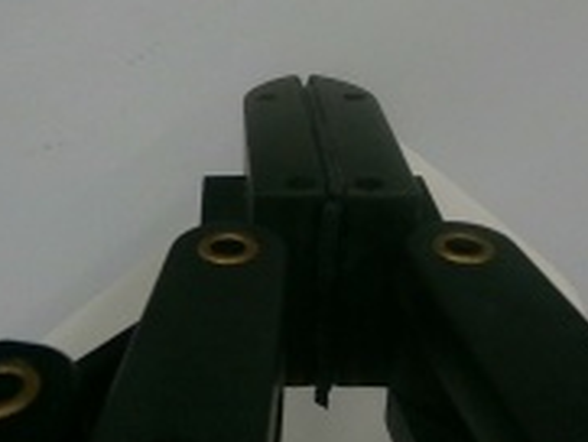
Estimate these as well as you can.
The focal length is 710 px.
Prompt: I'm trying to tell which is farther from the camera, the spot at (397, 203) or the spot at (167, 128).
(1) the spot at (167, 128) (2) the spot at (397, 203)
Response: (1)

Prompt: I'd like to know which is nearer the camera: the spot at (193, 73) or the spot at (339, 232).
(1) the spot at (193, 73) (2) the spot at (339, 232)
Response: (2)

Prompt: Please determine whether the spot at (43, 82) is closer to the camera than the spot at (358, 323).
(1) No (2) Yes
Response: (1)

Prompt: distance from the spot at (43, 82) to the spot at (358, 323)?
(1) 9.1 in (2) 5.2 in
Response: (2)

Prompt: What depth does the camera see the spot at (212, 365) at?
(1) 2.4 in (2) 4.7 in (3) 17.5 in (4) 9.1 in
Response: (1)

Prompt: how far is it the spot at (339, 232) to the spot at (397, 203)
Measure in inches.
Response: 0.3 in.

